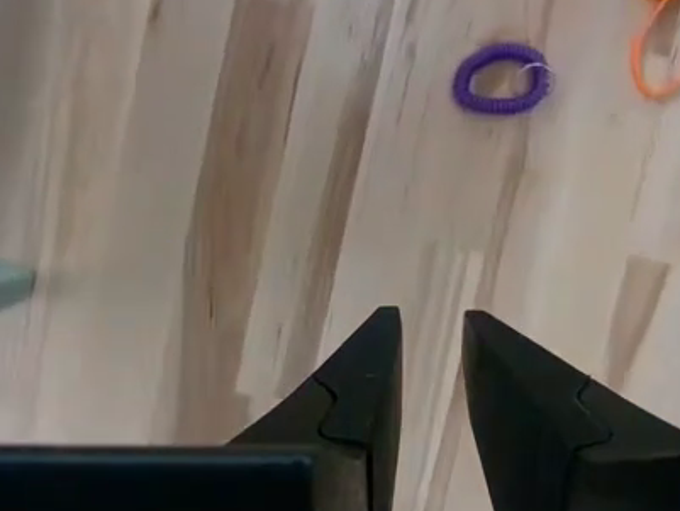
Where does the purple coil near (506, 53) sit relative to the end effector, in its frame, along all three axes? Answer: Right by 6.2 centimeters, then up by 5.2 centimeters, then forward by 25.1 centimeters
